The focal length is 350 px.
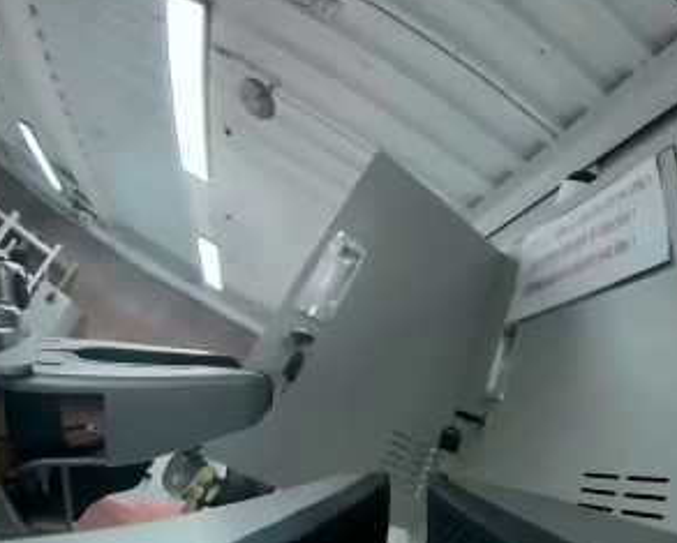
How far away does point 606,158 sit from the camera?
1032mm

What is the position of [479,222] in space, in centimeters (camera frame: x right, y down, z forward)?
(70.4, -25.6, 166.1)

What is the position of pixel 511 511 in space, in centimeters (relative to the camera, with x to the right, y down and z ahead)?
(4.0, 5.9, 6.7)

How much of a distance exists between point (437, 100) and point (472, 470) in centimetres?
153.4

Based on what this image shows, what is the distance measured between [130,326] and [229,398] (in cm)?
527.8

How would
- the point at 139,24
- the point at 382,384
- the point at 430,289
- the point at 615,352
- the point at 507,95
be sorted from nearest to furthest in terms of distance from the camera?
the point at 615,352, the point at 382,384, the point at 430,289, the point at 507,95, the point at 139,24

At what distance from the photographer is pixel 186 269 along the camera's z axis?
4.833 metres

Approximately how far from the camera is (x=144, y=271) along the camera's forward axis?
15.881ft

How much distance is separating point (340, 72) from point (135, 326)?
4414 mm

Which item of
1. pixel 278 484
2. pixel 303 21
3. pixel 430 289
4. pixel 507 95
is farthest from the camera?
pixel 303 21

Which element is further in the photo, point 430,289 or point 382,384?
point 430,289

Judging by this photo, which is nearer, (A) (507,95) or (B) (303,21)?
(A) (507,95)

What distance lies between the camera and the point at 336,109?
5.776 ft

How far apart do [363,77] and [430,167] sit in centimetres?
56.8

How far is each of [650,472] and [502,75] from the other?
58.21 inches

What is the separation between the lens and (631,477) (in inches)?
5.68

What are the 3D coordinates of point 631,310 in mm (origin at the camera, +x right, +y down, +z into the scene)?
(229, 28, 213)

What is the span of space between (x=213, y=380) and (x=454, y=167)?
1782 mm

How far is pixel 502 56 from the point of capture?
1.145 meters

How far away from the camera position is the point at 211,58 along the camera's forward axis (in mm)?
1673

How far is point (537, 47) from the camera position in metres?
1.043

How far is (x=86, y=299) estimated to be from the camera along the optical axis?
457.0 centimetres

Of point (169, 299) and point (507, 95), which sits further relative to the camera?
point (169, 299)
